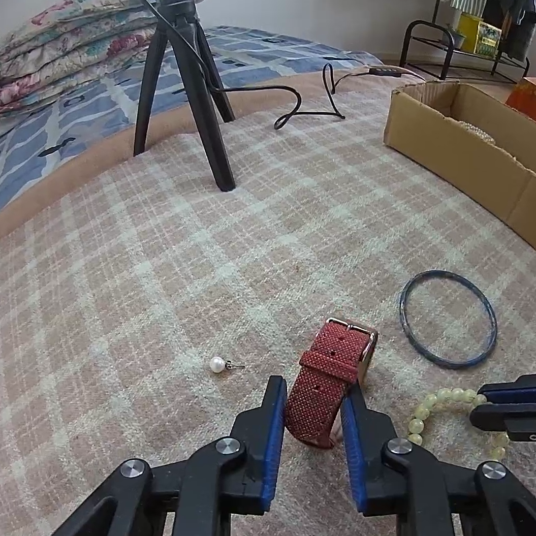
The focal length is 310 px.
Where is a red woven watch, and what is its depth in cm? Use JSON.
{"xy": [328, 373], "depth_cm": 10.8}
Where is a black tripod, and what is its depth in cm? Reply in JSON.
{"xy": [188, 78], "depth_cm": 18.8}
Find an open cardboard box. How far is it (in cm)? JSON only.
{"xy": [503, 154], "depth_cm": 19.4}
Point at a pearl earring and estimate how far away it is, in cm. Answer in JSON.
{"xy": [219, 365], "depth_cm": 15.9}
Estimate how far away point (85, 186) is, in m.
0.243
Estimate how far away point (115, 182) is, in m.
0.245
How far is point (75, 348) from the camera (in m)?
0.158
